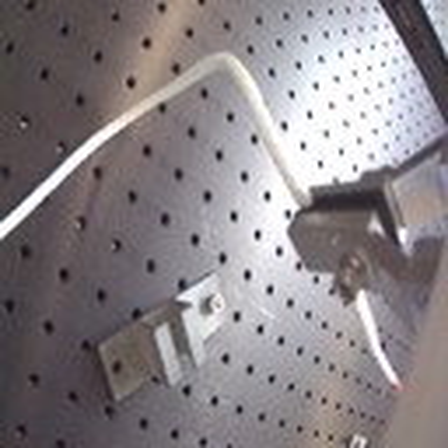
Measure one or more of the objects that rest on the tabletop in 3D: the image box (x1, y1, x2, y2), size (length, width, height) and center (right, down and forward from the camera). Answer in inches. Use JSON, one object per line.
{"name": "metal bracket", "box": [98, 273, 224, 399], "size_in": [3.5, 1.3, 1.1], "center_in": [-1.2, 2.2, 8.8]}

